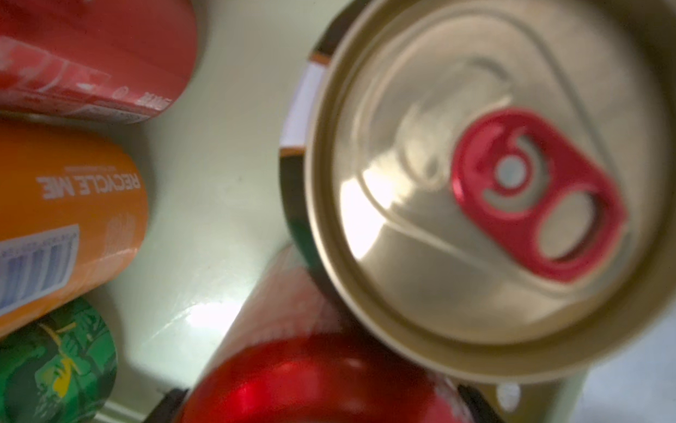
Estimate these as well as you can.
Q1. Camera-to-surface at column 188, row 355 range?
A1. Roughly 17 cm

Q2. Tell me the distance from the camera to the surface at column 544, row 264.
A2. Roughly 5 cm

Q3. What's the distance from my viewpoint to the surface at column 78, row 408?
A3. Roughly 14 cm

